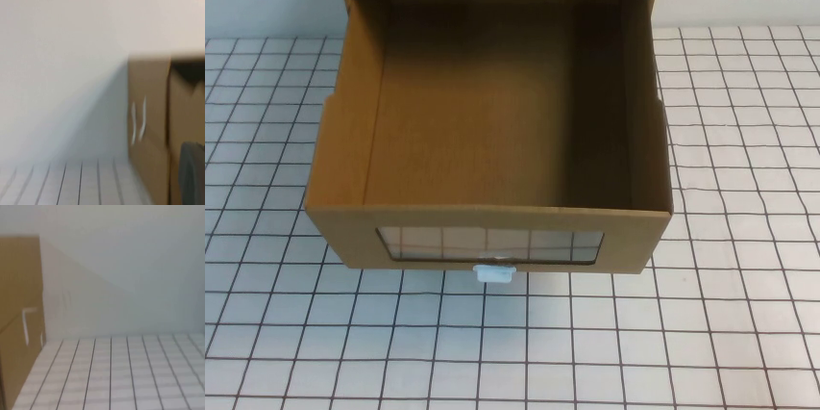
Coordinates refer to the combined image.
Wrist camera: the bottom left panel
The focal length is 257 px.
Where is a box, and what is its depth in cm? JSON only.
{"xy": [18, 311], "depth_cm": 54.3}
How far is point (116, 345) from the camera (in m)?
0.725
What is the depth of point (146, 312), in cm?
81.5
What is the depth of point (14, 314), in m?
0.515
